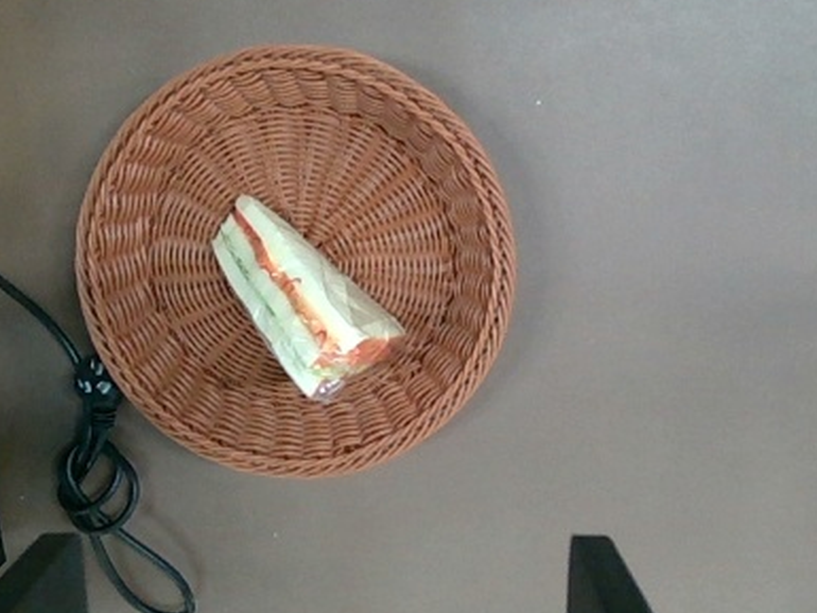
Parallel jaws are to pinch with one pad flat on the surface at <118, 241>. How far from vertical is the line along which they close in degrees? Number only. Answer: 59
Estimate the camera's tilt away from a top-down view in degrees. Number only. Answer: 13
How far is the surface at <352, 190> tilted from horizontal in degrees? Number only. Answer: 2
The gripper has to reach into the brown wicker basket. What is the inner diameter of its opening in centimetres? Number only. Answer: 27
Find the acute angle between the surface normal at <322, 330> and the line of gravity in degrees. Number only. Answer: 42
